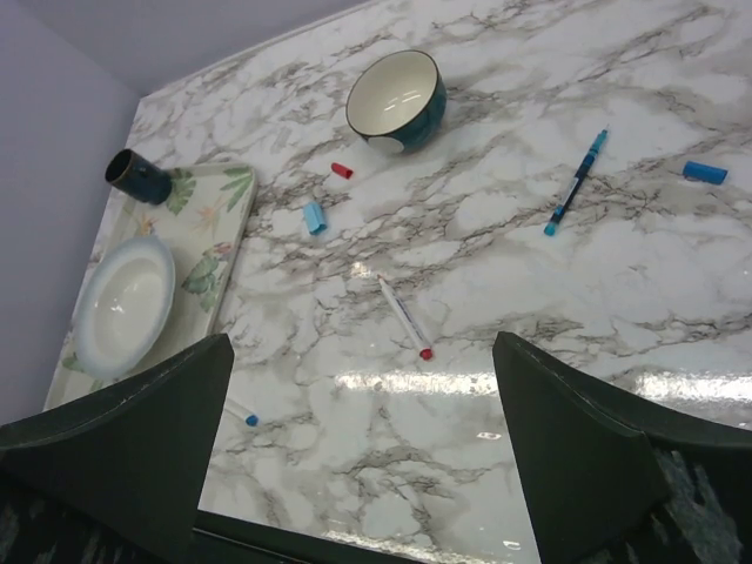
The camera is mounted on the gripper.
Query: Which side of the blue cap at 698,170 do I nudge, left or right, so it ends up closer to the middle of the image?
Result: Right.
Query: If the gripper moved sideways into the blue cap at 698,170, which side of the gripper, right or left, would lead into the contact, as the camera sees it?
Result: Right.
